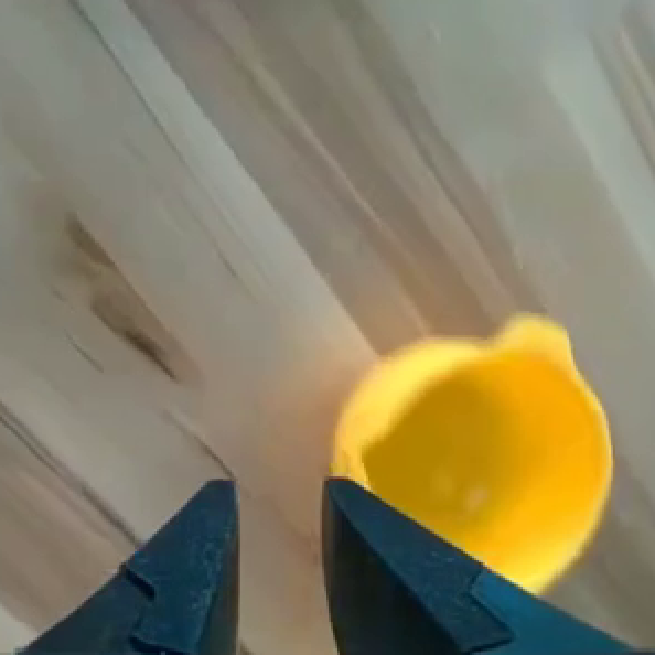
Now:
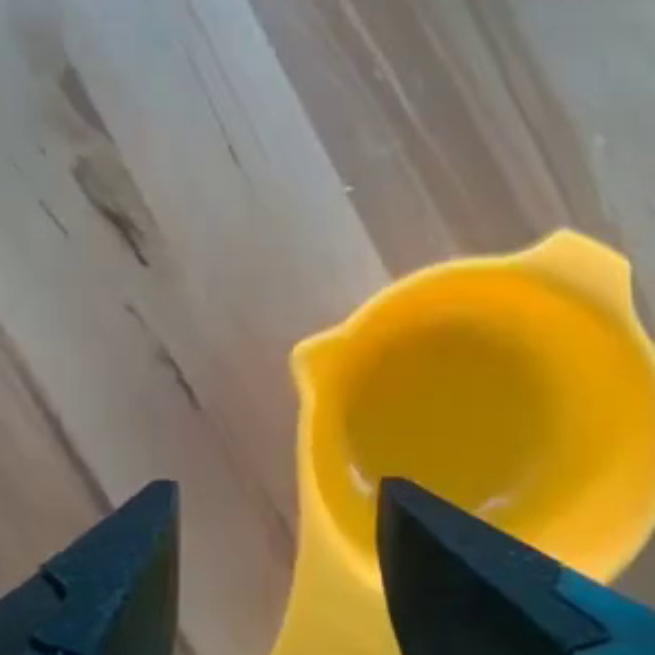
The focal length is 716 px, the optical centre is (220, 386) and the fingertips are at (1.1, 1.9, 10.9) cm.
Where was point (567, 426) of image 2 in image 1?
[533, 471]
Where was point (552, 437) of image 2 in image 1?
[521, 479]
